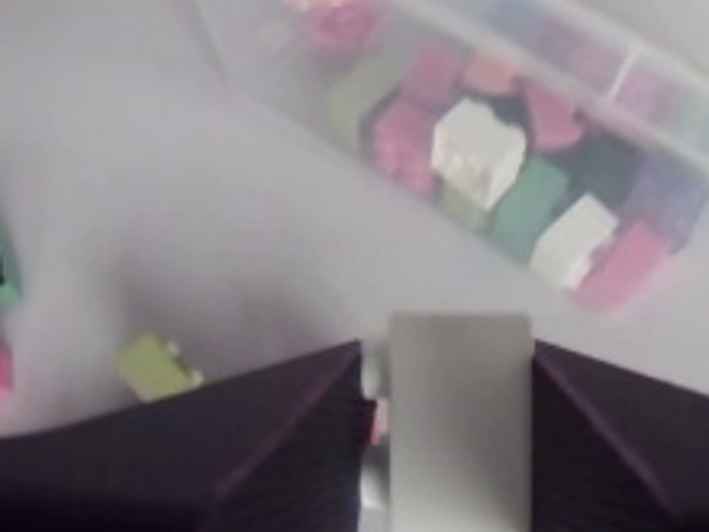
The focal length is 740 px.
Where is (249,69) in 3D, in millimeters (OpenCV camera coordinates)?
(-50, -91, 334)

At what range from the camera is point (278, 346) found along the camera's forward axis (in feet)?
1.020

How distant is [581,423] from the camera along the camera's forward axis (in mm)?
70

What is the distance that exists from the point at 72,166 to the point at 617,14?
11.46 inches

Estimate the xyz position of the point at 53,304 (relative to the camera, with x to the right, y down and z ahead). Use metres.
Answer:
(-0.140, 0.021, 0.320)

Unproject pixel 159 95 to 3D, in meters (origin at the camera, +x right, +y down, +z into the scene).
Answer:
(-0.104, -0.087, 0.369)

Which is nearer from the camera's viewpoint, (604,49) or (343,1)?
(604,49)

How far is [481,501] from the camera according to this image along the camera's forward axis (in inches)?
3.74

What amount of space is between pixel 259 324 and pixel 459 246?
96 millimetres

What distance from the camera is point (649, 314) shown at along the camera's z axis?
1.020ft

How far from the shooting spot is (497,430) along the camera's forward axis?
9.5 centimetres

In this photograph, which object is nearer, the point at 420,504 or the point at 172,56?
the point at 420,504

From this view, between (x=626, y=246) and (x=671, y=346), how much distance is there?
80 mm

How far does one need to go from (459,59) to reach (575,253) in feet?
0.350

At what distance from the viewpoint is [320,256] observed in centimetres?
32.8

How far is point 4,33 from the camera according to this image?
0.392m

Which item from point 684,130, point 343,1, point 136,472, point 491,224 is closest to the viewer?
point 136,472

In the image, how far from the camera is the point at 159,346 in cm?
28.0

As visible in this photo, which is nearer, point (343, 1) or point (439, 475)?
point (439, 475)

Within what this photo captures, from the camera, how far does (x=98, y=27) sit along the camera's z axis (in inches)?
15.36

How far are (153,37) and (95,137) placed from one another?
0.230ft

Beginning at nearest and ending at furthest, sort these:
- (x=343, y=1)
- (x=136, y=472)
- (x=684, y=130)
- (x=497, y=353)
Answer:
1. (x=136, y=472)
2. (x=497, y=353)
3. (x=684, y=130)
4. (x=343, y=1)

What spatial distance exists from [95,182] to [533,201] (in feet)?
0.694
